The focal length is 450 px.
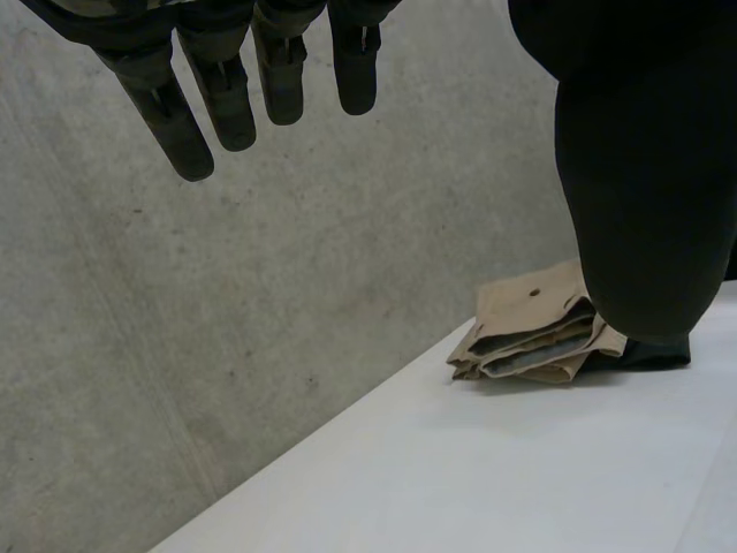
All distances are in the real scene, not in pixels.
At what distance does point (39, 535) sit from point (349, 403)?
450 mm

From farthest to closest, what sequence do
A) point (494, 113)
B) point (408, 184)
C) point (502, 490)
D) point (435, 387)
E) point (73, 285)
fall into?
1. point (494, 113)
2. point (408, 184)
3. point (435, 387)
4. point (73, 285)
5. point (502, 490)

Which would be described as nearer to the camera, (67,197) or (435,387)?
(67,197)

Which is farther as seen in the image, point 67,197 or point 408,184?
point 408,184

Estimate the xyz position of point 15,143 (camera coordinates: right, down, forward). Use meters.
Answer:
(-0.448, -0.173, 0.567)

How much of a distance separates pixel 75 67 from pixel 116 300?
0.33 metres

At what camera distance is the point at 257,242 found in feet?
2.42

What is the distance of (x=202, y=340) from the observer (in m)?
0.67

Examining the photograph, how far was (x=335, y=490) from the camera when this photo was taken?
53.8 cm

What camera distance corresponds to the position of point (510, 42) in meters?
1.25

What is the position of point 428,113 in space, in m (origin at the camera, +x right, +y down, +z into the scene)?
(0.134, -0.376, 1.016)

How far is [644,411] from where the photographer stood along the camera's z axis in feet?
1.44

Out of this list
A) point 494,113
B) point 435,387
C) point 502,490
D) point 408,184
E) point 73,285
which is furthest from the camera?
point 494,113

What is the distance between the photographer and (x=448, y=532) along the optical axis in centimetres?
39.2

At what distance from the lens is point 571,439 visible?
17.48 inches

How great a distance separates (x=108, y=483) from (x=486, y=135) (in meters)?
1.04

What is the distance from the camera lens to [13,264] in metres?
0.55

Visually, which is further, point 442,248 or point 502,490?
point 442,248

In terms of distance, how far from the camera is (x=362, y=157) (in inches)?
34.99

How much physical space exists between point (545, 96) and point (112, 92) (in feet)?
3.74

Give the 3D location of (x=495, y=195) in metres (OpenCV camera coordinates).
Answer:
(0.311, -0.210, 1.115)

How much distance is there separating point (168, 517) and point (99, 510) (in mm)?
86

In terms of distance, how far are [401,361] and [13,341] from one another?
1.968 feet
